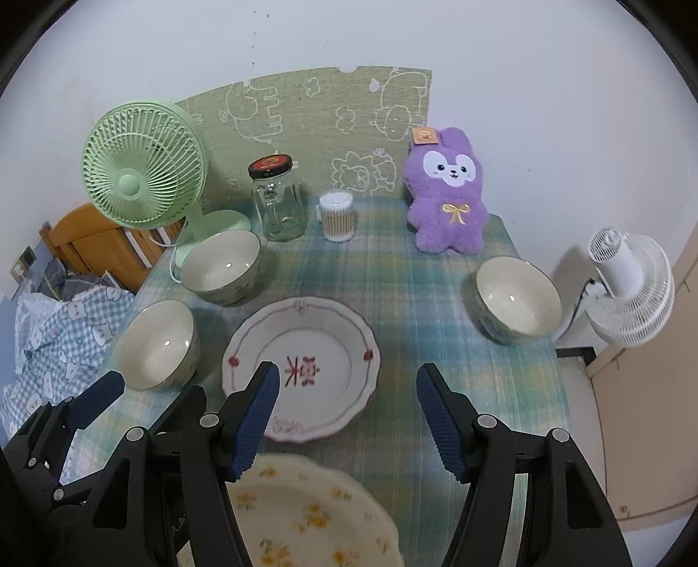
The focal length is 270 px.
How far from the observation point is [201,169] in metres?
0.295

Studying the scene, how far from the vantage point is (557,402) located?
0.790ft

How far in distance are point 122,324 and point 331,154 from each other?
49.8cm

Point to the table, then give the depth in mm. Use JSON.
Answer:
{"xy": [436, 279], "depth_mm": 380}

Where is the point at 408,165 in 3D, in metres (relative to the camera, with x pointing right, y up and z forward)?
(0.100, 0.216, 0.393)

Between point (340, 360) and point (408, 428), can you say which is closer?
point (408, 428)

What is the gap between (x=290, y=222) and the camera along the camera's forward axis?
42.7 centimetres

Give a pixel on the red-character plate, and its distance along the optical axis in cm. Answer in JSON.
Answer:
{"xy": [301, 367], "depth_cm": 29.8}

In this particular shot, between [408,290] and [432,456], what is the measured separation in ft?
0.729

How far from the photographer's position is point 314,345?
0.315 m

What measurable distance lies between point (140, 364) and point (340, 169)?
47.0cm

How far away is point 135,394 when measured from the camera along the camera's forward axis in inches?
10.83

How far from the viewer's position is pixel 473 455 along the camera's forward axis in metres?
0.063

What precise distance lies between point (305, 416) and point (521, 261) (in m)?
0.326

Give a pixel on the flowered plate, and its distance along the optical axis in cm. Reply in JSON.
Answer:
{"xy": [306, 515], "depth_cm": 18.2}

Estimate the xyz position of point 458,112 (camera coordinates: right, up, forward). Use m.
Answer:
(0.192, 0.323, 0.354)

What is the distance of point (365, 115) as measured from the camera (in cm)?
38.7

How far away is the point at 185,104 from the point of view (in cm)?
35.6

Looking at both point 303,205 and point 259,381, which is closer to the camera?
point 259,381
